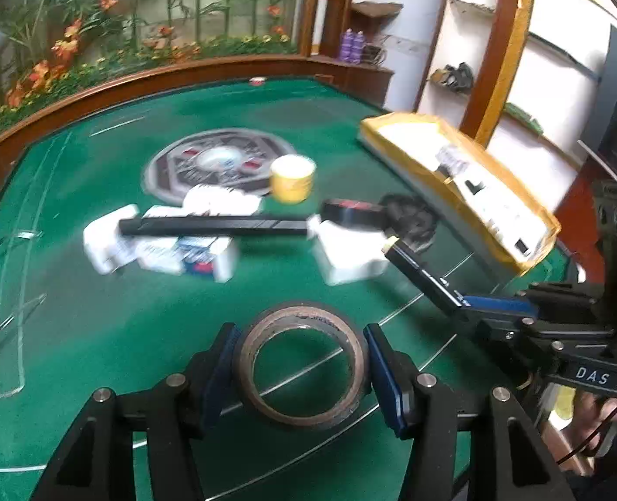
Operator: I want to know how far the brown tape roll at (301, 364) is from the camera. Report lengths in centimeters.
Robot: 14.2 cm.
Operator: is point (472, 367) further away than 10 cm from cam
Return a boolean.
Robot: True
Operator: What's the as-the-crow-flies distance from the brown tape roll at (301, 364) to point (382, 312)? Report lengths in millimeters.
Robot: 66 mm.
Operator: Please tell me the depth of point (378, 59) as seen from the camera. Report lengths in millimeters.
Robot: 1270 mm.
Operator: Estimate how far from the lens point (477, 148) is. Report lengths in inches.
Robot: 13.2 in.
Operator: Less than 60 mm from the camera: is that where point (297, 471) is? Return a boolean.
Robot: False
